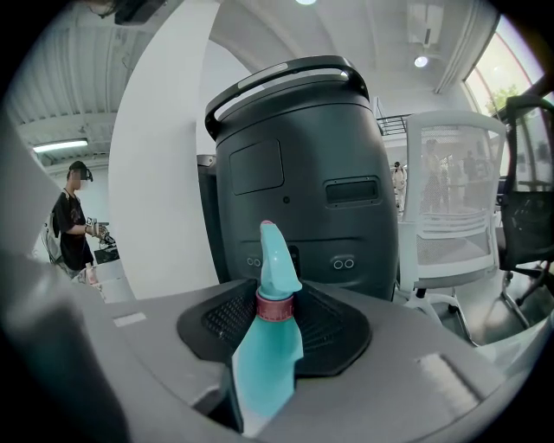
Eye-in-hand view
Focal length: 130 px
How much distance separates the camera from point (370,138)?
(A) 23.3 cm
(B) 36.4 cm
A

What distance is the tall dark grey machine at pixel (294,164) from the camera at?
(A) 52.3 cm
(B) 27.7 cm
B

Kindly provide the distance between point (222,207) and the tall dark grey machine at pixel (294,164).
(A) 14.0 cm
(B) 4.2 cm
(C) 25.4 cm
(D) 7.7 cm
C

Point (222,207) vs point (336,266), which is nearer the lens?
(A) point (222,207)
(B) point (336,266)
B

